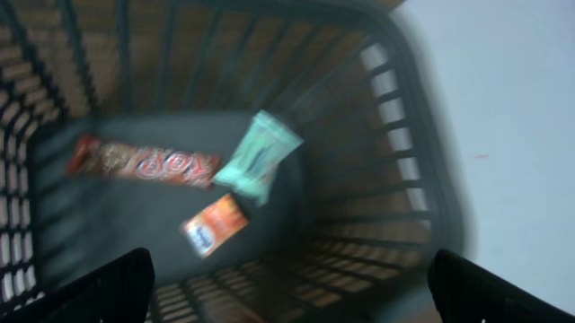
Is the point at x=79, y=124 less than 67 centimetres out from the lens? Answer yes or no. Yes.
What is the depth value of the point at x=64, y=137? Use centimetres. Its depth is about 36 centimetres.
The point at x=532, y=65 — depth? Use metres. 0.53 metres or so.
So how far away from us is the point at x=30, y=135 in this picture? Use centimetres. Its depth is about 33 centimetres.
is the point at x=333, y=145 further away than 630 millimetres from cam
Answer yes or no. No.
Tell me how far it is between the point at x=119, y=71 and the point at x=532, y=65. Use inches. Around 27 inches.
